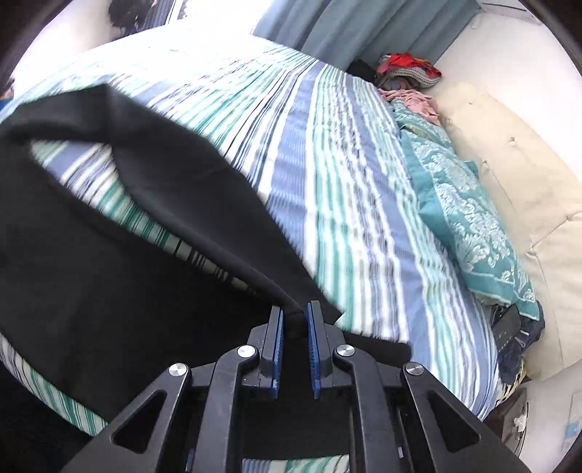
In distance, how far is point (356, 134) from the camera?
0.544 m

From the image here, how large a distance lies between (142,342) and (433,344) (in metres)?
0.346

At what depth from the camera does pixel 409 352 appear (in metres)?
0.213

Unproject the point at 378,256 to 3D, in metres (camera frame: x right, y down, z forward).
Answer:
(0.121, 0.009, 0.302)

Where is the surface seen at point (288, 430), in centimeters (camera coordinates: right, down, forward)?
(-0.4, 15.0, 14.2)

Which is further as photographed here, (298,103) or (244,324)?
(298,103)

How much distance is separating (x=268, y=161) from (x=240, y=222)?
14.6 centimetres

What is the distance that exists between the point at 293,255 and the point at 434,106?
4.361 feet

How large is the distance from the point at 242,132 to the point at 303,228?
0.215m

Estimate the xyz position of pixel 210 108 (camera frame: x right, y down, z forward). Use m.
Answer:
(-0.161, -0.274, 0.347)

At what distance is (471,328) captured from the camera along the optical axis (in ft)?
1.001

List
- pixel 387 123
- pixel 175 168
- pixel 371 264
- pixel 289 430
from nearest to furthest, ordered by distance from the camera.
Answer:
pixel 289 430, pixel 175 168, pixel 371 264, pixel 387 123

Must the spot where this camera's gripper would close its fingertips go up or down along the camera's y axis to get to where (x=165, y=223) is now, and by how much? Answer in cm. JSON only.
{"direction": "up", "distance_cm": 6.1}

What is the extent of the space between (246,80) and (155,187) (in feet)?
1.628

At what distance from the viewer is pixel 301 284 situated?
21.3 cm

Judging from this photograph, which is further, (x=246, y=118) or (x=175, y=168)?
(x=246, y=118)

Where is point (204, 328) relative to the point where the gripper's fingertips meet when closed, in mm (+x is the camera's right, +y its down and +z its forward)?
(-71, 25, 31)

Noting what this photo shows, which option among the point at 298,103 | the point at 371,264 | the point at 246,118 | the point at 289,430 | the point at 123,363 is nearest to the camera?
the point at 123,363

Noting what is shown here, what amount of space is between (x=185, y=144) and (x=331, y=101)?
0.610 m

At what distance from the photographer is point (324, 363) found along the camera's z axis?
7.5 cm

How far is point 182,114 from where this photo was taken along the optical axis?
0.304 meters

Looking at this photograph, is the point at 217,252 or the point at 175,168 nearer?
the point at 217,252

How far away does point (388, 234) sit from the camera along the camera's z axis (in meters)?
0.344

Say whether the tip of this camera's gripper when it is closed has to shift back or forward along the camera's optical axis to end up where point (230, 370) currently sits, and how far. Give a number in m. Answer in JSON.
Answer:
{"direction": "back", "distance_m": 0.062}

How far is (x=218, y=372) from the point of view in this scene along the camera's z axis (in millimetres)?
66

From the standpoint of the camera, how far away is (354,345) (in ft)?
0.652

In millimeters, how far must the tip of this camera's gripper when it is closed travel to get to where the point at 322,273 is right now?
122
